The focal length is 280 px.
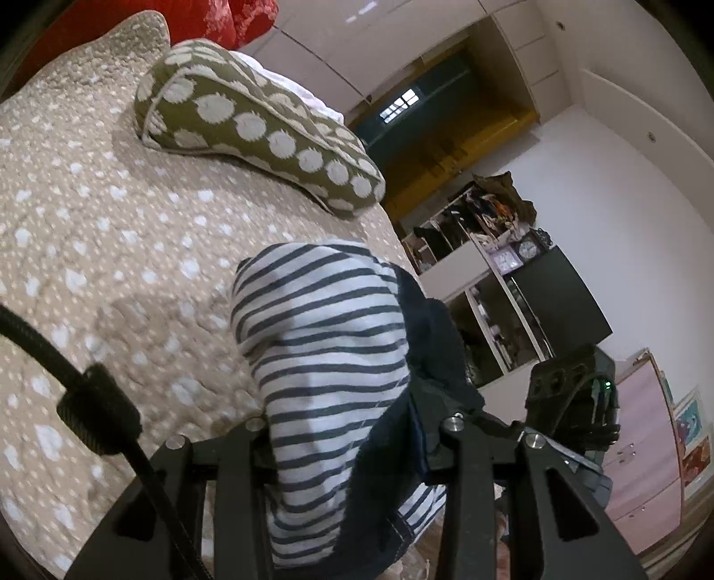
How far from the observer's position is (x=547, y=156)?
182.8 cm

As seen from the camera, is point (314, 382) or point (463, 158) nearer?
point (314, 382)

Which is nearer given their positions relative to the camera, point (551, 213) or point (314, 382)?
point (314, 382)

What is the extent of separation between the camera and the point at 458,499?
0.171 feet

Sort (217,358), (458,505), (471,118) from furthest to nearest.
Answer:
(471,118)
(217,358)
(458,505)

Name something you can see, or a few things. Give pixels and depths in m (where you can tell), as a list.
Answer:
- dark cabinet (513, 277): 1.745 m
- beige dotted quilt (89, 250)
- pants (321, 353): 0.095 m

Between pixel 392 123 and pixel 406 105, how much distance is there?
29.3 cm

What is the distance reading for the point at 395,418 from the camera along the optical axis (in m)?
0.103

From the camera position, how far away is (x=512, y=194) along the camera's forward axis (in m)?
1.840

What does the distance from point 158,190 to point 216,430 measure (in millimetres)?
209

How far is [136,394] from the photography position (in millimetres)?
107

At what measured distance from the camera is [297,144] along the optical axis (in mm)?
299

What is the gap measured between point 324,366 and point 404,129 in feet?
11.338

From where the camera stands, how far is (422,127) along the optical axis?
275.6 centimetres

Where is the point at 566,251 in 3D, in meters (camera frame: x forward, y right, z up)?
(1.578, 1.581, 0.359)

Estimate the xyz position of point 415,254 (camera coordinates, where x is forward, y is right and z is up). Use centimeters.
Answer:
(237.7, 54.0, 39.5)

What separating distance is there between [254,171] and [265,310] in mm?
308

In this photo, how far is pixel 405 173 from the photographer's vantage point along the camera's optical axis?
2730 millimetres
